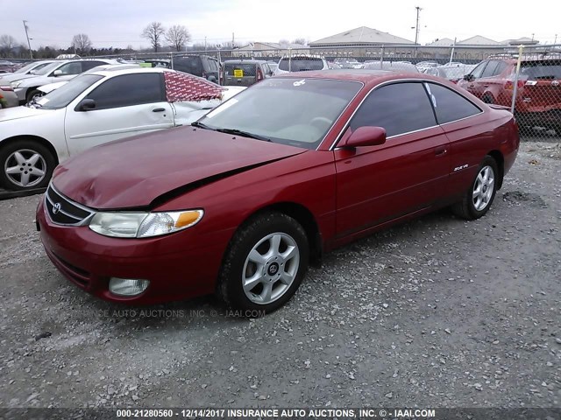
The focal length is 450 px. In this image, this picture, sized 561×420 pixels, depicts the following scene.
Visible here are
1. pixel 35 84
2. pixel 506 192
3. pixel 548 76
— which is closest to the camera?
pixel 506 192

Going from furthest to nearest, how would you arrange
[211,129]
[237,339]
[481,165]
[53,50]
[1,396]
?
[53,50] > [481,165] > [211,129] > [237,339] > [1,396]

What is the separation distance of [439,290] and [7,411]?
2874 mm

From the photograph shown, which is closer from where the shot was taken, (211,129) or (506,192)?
(211,129)

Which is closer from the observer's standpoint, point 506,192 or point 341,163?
point 341,163

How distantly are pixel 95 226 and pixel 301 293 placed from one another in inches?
60.1

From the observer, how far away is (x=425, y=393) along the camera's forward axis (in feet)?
7.86

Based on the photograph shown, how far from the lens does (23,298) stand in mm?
3209

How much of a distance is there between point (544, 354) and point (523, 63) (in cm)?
819

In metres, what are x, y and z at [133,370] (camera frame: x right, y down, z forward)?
(-0.83, 0.91, 2.52)

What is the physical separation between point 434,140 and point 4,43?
77.4 metres

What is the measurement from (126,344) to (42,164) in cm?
398

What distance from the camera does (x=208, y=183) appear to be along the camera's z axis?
9.01ft

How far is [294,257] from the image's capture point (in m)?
3.12

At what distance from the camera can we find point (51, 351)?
2.66 meters

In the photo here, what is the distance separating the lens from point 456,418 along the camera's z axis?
225cm

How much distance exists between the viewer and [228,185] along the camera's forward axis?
2752mm

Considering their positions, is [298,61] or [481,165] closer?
[481,165]

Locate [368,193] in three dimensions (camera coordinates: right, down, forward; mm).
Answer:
(689, -127, 3506)

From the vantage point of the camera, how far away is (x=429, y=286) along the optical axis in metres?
3.49

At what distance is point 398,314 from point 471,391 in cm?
76

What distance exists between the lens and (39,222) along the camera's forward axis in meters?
3.07

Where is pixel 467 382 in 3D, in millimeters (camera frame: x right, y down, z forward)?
(1034, 957, 2477)
